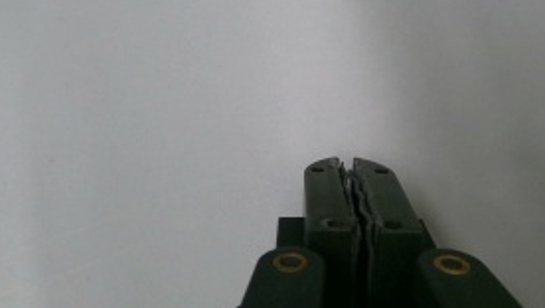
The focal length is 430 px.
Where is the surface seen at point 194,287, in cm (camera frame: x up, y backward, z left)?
(-3.5, -11.3, 2.0)

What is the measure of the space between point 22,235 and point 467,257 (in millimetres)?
120

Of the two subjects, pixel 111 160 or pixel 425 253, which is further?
pixel 111 160

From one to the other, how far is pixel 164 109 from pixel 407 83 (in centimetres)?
7.1

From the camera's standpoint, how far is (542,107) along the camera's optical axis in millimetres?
108

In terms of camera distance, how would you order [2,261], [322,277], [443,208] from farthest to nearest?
[2,261]
[443,208]
[322,277]

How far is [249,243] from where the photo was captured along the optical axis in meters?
0.113

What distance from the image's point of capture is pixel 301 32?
0.422 feet

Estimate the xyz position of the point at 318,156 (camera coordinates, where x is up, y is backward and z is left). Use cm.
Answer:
(-0.1, -11.7, -1.3)

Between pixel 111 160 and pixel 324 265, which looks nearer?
pixel 324 265

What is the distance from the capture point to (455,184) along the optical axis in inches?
4.21

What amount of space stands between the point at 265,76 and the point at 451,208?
6.3 cm

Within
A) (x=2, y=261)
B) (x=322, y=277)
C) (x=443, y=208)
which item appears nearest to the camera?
(x=322, y=277)

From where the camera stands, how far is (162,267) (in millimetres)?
116

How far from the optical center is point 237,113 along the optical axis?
12.5cm

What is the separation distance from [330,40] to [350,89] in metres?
0.017

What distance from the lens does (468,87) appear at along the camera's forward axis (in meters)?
0.113

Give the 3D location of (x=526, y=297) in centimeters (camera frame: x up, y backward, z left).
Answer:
(-3.4, -9.6, -6.0)

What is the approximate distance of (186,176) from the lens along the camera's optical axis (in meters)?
0.123

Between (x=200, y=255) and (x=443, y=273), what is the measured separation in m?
0.069

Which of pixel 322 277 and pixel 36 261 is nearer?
pixel 322 277

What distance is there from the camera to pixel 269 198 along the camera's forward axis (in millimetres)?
116

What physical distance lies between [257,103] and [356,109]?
0.028m
